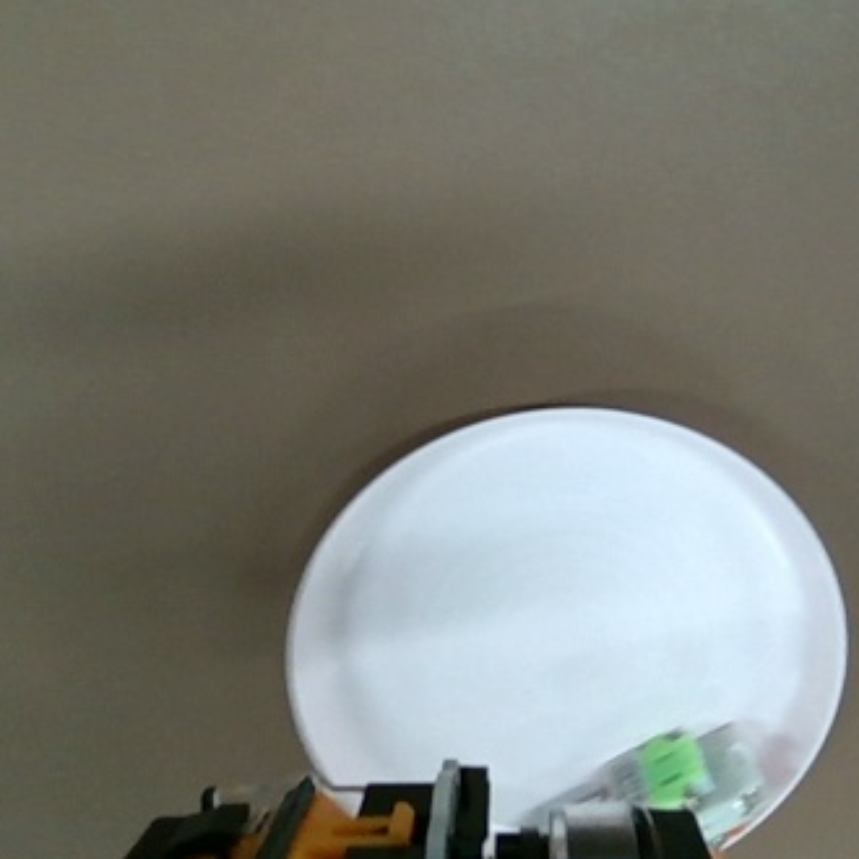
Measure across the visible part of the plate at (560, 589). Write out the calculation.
Real span ≈ 18.3 cm
Edge pixels: (292, 618), (844, 618)
Span in the image = 844 - 292 = 552 px
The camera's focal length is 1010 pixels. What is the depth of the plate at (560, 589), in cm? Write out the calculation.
Depth = focal length · real span / span in the image = 1010 · 18.3 / 552 = 33.5 cm
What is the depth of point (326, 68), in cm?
28.9
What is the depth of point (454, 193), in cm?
30.1
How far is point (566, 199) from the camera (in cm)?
30.2
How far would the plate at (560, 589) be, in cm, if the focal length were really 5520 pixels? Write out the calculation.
Depth = focal length · real span / span in the image = 5520 · 18.3 / 552 = 183.0 cm
